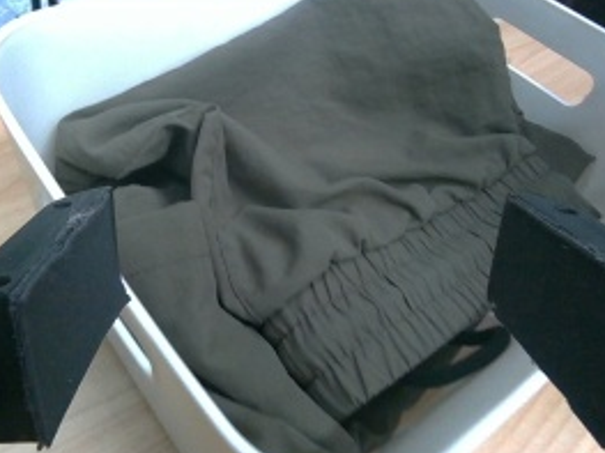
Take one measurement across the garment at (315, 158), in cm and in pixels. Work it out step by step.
Physical size ≈ 18.9 cm
Opposite edges: (231, 39), (467, 374)
Size in the image = √((467 - 231)² + (374 - 39)²) = 410 px
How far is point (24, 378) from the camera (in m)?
0.07
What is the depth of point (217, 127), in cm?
20.6
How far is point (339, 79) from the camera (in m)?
0.28
